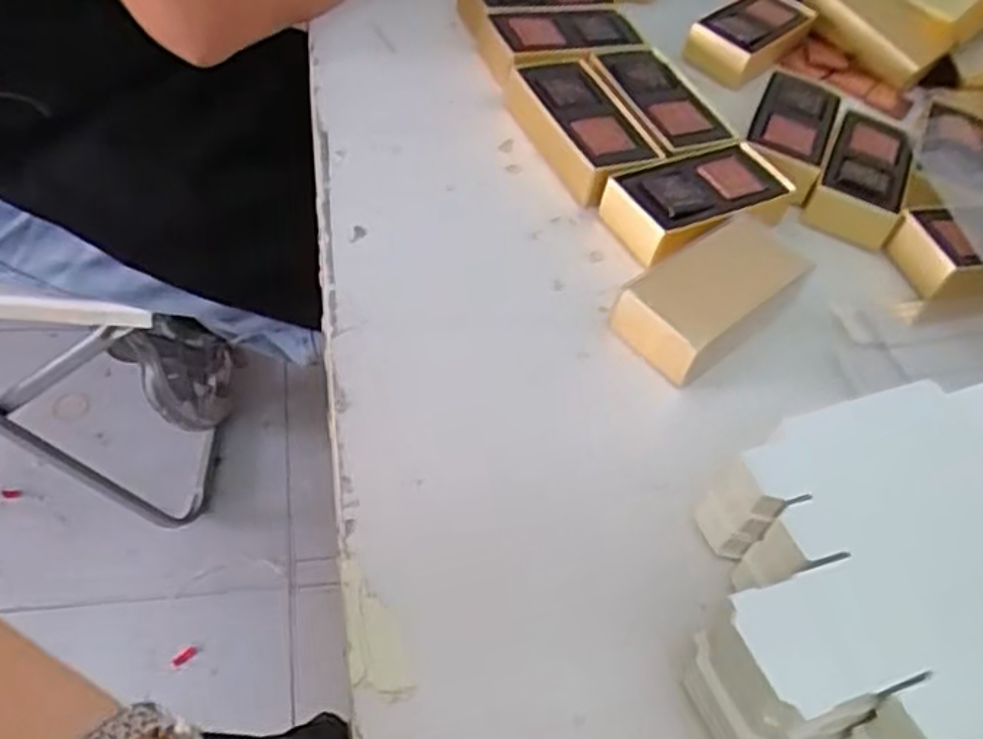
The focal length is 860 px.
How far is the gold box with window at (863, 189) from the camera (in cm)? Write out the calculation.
Opposite edges: (890, 124), (838, 239)
Physical size ≈ 8.7 cm
Size in pixels = √((890 − 838)² + (239 − 124)²) = 126 px
Distance = focal length × physical size ÷ size in pixels = 860 × 8.7 ÷ 126 = 59.4 cm
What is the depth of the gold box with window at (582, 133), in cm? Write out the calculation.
Opposite edges: (511, 69), (602, 189)
Physical size ≈ 10.1 cm
Size in pixels = √((602 − 511)² + (189 − 69)²) = 151 px
Distance = focal length × physical size ÷ size in pixels = 860 × 10.1 ÷ 151 = 57.5 cm
